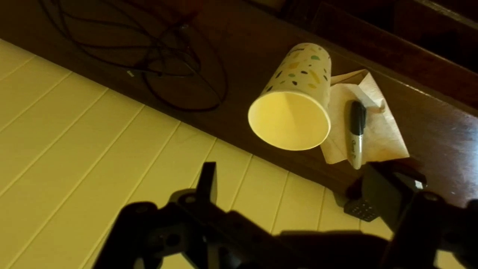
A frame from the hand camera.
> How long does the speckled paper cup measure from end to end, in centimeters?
12.1 cm
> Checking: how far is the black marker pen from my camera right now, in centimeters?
36.8 cm
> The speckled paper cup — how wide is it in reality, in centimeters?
7.6 cm
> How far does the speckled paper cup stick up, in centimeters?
10.9 cm
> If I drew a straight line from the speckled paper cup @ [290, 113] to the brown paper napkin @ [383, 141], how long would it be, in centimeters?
17.5 cm
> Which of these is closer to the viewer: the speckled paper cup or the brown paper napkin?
the speckled paper cup
